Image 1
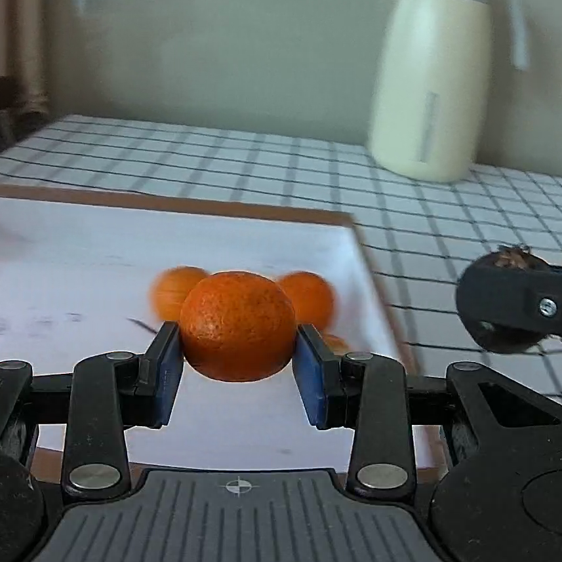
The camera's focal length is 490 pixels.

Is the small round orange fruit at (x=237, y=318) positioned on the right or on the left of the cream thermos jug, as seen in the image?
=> left
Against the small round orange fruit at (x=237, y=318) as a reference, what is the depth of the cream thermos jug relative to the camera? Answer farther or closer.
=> farther
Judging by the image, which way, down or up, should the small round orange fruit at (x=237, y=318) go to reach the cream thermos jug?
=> up
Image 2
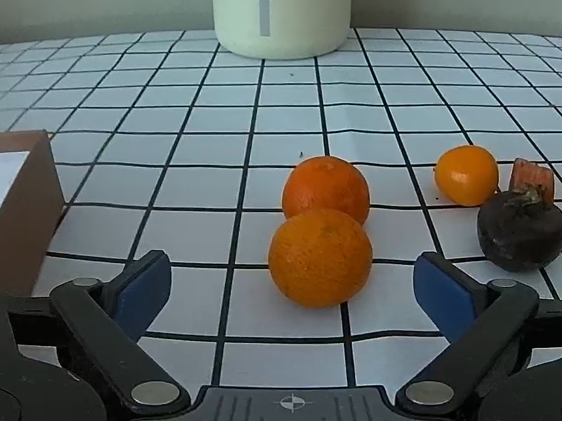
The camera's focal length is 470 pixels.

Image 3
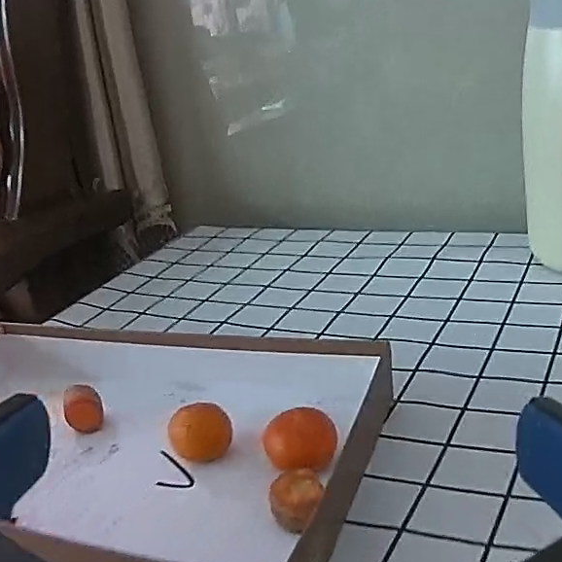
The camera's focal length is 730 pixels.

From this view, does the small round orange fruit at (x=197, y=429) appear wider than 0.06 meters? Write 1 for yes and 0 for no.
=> 0
